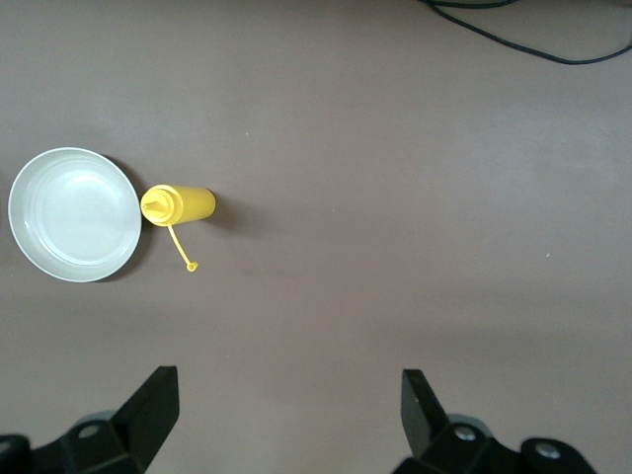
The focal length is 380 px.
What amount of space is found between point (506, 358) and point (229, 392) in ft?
1.439

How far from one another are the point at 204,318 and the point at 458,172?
1.461 feet

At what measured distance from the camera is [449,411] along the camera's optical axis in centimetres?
59.8

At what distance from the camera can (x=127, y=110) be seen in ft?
1.856

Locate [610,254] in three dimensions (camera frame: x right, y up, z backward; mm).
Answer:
(430, -23, -556)

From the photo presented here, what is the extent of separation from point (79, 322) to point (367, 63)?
604 mm

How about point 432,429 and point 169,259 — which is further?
point 169,259

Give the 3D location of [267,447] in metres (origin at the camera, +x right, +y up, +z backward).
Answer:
(-0.084, -0.345, -0.625)

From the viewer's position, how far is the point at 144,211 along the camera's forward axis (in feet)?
1.471

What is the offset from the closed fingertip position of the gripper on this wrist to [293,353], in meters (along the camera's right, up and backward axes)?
(-0.028, -0.121, -0.437)

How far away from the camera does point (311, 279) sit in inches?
23.01

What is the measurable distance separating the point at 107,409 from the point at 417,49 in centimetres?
74.7

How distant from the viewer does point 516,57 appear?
529mm

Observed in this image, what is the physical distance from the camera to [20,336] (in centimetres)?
62.5

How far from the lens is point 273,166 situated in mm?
567

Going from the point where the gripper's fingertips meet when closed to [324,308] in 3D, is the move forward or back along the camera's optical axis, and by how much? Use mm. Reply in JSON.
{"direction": "forward", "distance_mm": 425}

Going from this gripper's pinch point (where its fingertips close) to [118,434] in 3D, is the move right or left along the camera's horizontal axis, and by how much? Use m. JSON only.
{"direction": "left", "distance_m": 0.047}

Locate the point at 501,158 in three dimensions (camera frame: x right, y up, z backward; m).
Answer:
(0.263, 0.115, -0.547)

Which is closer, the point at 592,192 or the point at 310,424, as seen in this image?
the point at 592,192

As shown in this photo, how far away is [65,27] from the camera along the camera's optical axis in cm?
55.2

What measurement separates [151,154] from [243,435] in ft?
1.550

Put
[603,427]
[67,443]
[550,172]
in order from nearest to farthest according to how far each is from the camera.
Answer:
[67,443], [550,172], [603,427]

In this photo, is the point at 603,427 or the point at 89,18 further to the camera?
the point at 603,427

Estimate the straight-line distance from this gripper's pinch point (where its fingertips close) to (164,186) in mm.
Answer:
361

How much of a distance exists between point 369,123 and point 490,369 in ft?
1.368

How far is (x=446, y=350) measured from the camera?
58.7 cm

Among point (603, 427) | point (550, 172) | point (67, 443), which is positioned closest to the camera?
point (67, 443)
